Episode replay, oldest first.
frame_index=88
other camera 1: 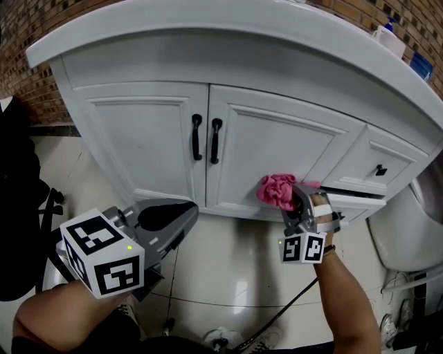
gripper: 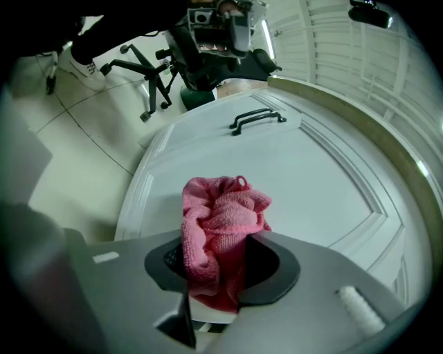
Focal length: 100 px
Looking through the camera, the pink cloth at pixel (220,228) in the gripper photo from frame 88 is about 3.0 inches away.
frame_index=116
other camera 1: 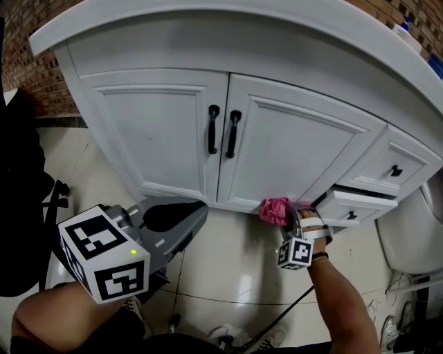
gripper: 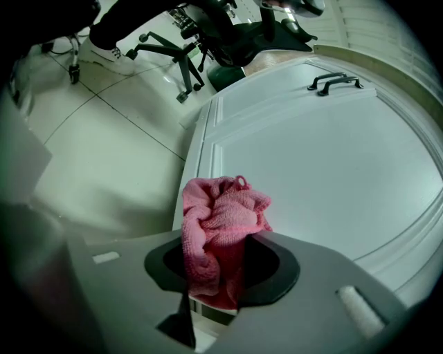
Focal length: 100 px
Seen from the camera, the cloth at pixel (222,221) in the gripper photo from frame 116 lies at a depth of 3.1 inches.
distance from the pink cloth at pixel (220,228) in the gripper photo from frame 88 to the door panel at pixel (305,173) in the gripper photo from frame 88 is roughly 5.0 inches
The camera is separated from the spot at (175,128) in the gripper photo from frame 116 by 18.1 inches.
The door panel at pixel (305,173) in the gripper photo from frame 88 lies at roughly 4.7 inches from the camera.
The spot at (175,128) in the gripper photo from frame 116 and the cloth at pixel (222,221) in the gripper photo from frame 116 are 20.2 inches apart.
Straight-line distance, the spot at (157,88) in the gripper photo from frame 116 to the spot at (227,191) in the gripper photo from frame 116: 26.3 inches.
